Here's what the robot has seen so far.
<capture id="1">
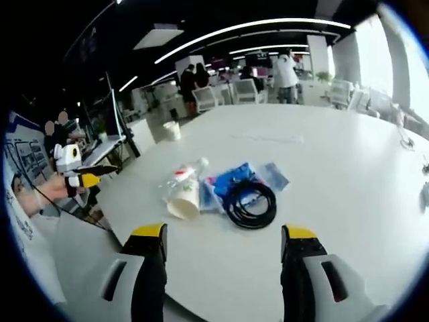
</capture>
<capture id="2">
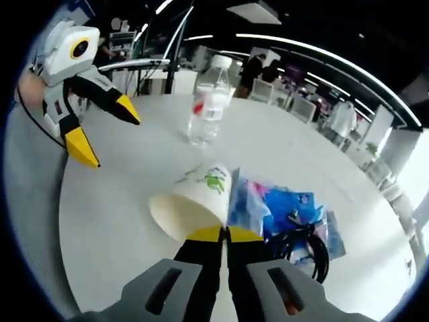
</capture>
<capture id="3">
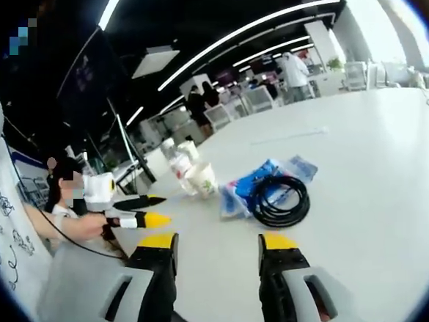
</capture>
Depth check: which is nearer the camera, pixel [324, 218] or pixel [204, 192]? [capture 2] Pixel [204, 192] is nearer.
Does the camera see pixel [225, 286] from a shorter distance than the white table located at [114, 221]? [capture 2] Yep
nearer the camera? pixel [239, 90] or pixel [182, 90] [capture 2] Pixel [182, 90] is closer.
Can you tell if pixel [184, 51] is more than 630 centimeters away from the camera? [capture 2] Nope
